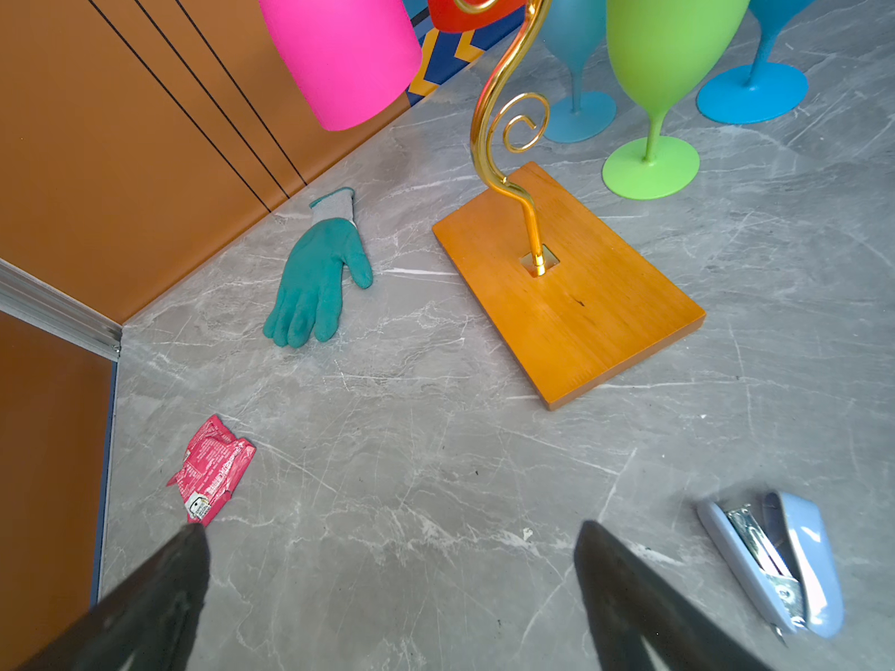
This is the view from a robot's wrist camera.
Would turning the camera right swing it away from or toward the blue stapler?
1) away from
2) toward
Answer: 2
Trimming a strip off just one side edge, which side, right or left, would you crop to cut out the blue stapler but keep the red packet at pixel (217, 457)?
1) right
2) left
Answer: 1
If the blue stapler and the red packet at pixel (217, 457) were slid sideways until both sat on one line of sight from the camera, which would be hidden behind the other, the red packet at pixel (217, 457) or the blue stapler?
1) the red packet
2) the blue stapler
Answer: 1
